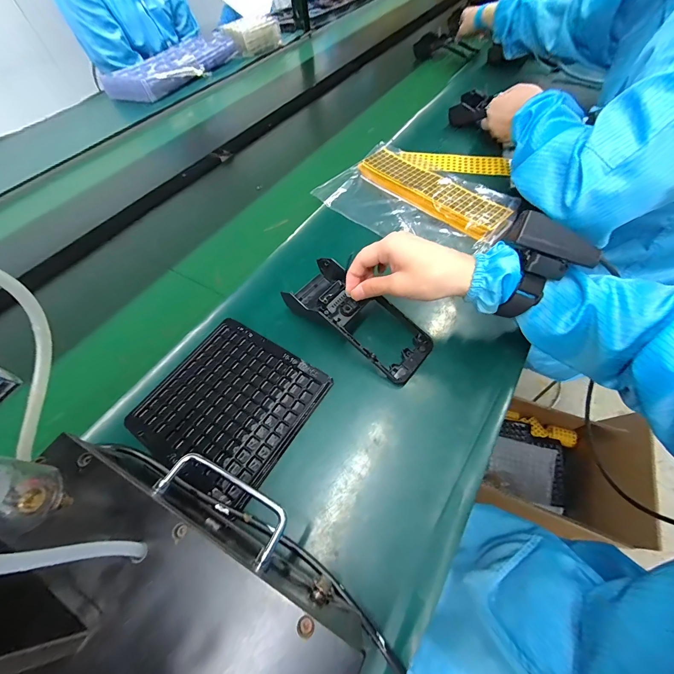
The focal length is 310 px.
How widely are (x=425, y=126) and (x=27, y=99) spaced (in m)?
2.406

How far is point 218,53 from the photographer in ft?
3.295

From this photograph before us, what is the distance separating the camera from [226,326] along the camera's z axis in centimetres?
38.4

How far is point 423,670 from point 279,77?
5.494 ft

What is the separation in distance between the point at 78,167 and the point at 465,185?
0.937 m

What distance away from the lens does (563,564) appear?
350 millimetres

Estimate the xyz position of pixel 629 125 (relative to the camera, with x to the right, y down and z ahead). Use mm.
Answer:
(313, -227, 333)

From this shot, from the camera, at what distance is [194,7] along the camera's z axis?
1.916m

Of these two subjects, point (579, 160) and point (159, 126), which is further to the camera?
point (159, 126)

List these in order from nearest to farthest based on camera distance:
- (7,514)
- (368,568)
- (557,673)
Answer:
1. (7,514)
2. (368,568)
3. (557,673)

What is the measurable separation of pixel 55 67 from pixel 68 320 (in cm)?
224.3

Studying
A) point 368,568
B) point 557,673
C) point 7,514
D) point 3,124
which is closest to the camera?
point 7,514

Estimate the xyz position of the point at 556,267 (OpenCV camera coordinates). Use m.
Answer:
(0.189, -0.060, 0.267)

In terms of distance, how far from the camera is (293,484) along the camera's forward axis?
0.297 m

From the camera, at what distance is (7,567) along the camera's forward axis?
11.5cm

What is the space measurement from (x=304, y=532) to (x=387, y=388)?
16.2cm

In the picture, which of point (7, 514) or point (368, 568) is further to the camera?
point (368, 568)

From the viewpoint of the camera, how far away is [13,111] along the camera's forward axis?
5.718 feet

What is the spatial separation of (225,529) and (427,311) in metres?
0.315

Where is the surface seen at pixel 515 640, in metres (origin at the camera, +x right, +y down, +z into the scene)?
(0.188, 0.319, 0.327)

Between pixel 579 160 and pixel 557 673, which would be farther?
pixel 579 160

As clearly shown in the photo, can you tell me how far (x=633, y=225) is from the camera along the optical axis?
461 mm

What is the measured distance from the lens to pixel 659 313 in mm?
260
